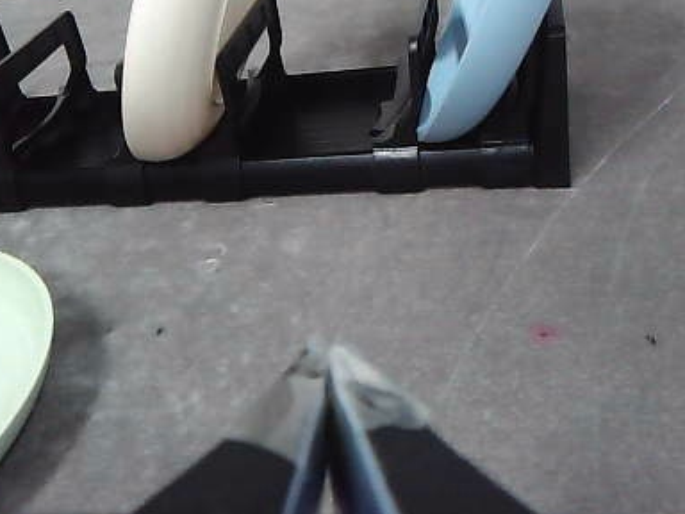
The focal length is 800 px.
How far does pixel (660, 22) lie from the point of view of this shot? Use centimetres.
51.3 cm

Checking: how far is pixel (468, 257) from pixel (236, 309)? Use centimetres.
10.4 cm

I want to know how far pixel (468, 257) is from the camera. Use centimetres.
35.4 cm

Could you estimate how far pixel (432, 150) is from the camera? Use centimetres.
39.6 cm

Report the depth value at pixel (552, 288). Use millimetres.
329 mm

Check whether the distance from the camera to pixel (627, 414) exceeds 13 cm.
Yes

